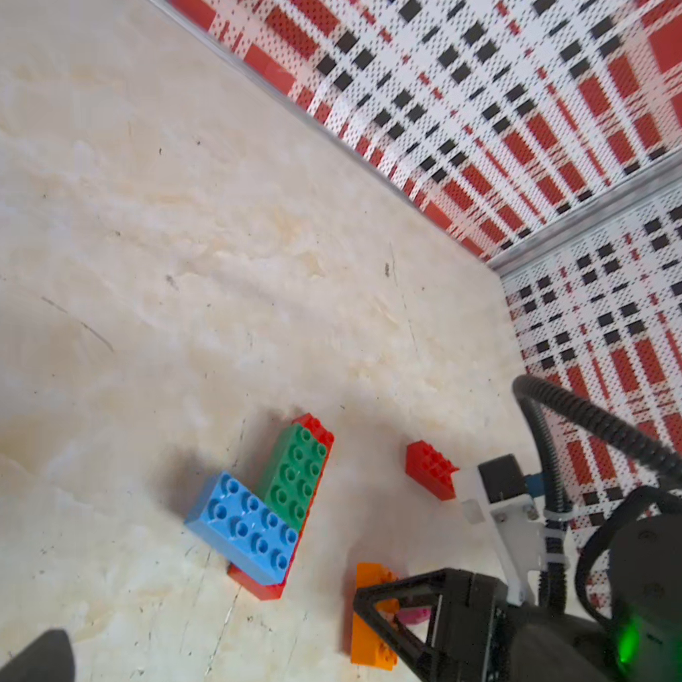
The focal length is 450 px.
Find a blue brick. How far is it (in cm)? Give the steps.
Position in the image: (233, 521)
Edges: (201, 494), (289, 564)
Size in pixels = √((289 − 201)² + (564 − 494)²) = 112 px
True size ≈ 6.6 cm
Distance = focal length × true size ÷ size in pixels = 450 × 6.6 ÷ 112 = 26.5 cm
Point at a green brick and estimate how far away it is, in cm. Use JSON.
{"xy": [286, 488], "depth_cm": 28.8}
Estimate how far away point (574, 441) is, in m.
0.749
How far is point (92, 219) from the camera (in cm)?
29.9
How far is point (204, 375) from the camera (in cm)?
32.1
